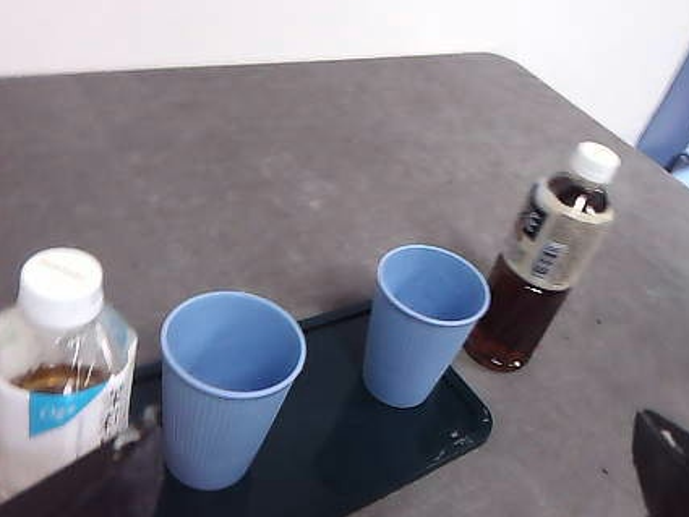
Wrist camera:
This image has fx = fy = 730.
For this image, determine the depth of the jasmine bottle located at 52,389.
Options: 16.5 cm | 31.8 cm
31.8 cm
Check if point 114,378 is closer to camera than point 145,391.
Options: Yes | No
Yes
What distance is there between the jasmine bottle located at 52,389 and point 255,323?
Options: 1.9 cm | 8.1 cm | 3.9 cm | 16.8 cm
16.8 cm
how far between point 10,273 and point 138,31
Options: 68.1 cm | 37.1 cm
37.1 cm
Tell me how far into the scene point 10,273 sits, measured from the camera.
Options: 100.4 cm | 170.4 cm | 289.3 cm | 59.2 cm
59.2 cm
